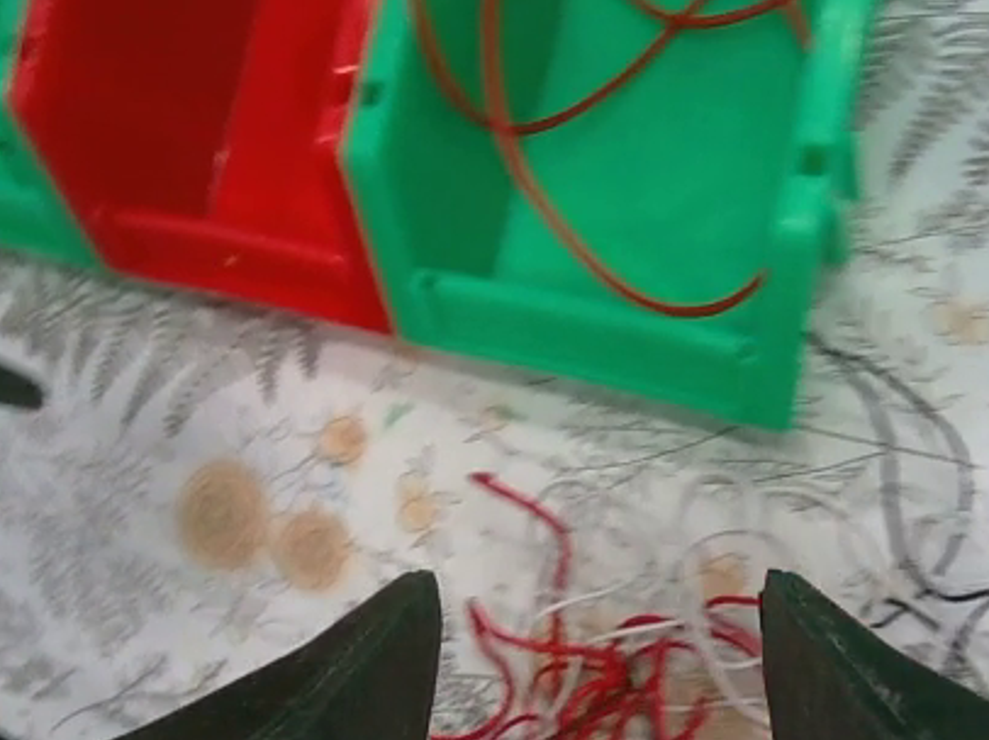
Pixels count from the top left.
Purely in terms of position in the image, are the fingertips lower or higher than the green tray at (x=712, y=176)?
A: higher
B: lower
B
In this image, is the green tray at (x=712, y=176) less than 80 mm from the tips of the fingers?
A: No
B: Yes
A
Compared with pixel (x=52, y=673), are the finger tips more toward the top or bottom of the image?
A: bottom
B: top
B
